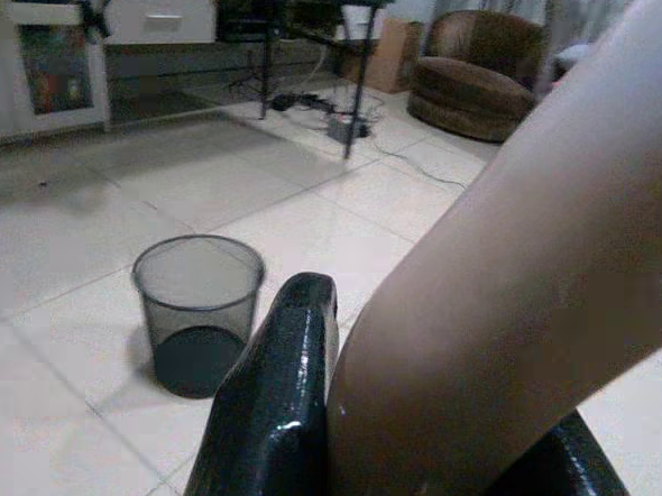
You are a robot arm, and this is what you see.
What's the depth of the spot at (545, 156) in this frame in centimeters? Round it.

6

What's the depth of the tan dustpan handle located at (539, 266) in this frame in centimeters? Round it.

6

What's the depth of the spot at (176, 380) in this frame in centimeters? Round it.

82

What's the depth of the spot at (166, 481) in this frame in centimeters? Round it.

73

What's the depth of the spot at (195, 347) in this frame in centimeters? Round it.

78

